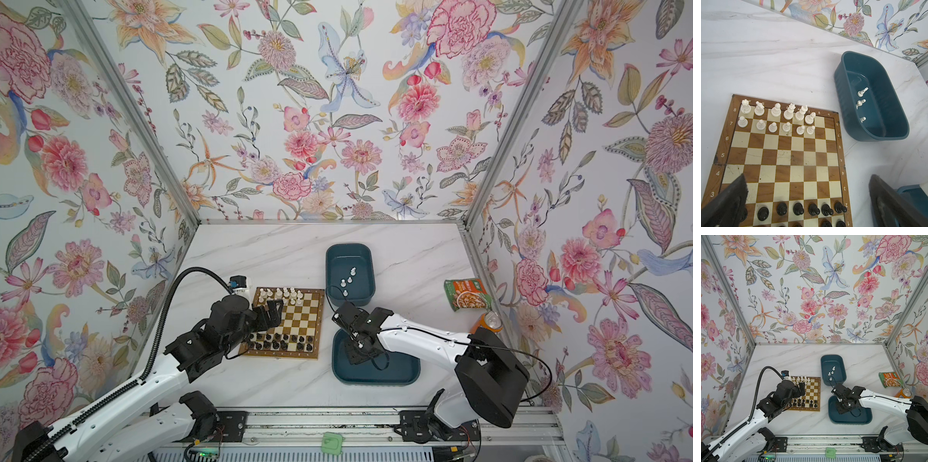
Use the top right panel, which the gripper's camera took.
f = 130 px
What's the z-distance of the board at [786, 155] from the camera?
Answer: approx. 23.7 centimetres
